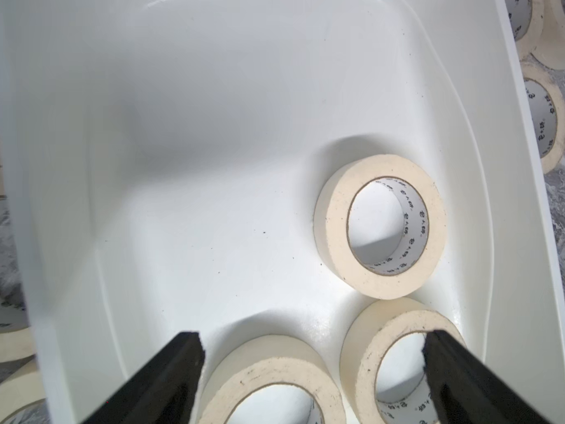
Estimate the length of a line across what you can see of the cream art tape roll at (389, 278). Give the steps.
Real span ~ 11.4 cm
Opposite edges: (341, 278), (422, 170)
Apparent span = sqrt((422 - 341)**2 + (278 - 170)**2) = 135 px
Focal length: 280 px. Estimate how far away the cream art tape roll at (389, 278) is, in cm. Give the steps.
Depth = focal length * real span / apparent span = 280 * 11.4 / 135 = 23.6 cm
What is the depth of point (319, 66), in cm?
26.3
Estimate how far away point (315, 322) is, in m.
0.253
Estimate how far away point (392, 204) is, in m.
0.277
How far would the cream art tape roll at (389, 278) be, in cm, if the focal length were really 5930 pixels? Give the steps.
Depth = focal length * real span / apparent span = 5930 * 11.4 / 135 = 500.8 cm
